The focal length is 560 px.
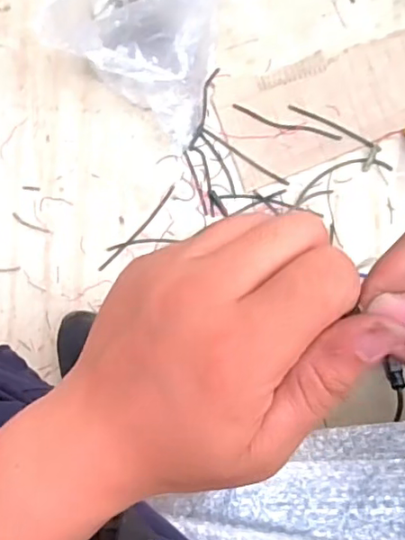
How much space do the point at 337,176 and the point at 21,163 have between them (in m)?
0.435

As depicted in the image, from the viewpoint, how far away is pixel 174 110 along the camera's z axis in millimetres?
760

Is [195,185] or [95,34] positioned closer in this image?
[95,34]

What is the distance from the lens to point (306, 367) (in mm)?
170

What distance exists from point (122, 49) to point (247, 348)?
0.629 m

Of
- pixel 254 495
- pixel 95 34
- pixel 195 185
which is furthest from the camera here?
pixel 195 185

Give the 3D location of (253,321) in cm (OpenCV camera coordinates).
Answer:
(1.4, 1.5, 16.2)

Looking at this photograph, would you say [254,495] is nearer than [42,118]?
Yes

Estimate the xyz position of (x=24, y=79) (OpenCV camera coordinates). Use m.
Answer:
(-0.255, -0.266, 0.832)

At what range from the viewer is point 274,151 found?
783mm

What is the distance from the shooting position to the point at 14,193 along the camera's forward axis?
0.801 metres

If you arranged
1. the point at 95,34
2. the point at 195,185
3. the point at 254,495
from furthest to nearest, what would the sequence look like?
the point at 195,185
the point at 95,34
the point at 254,495

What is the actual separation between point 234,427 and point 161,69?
1.965 feet

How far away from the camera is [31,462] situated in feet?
0.627

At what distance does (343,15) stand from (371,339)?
74.6 centimetres

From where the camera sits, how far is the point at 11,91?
82.9 centimetres

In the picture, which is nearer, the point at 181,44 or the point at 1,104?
the point at 181,44

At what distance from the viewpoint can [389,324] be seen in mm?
163

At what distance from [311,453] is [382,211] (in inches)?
14.28

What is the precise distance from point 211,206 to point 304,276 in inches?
24.50

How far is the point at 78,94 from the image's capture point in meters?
0.821

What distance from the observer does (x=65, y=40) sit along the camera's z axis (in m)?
0.650

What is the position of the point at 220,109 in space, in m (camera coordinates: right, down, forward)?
(0.021, -0.210, 0.800)
